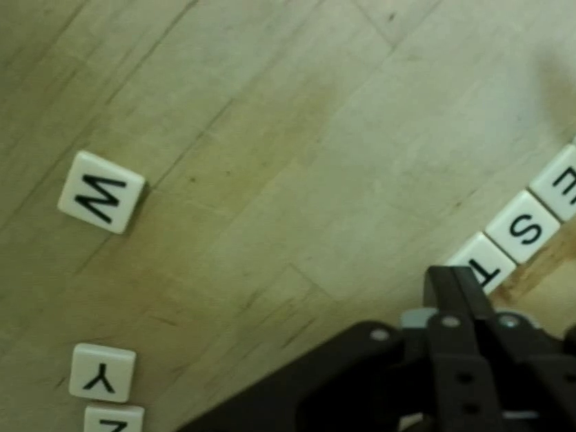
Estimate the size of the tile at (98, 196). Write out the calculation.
Actual size ≈ 1.9 cm
Edge pixels: (88, 222), (112, 163)
Size in pixels = √((112 − 88)² + (222 − 163)²) = 64 px
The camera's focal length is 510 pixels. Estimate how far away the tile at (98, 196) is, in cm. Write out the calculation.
Distance = focal length × actual size ÷ size in pixels = 510 × 1.9 ÷ 64 = 15.1 cm
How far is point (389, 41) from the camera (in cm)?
14.3
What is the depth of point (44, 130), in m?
0.14
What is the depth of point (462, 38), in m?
0.14
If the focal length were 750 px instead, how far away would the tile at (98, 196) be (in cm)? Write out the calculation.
Distance = focal length × actual size ÷ size in pixels = 750 × 1.9 ÷ 64 = 22.3 cm
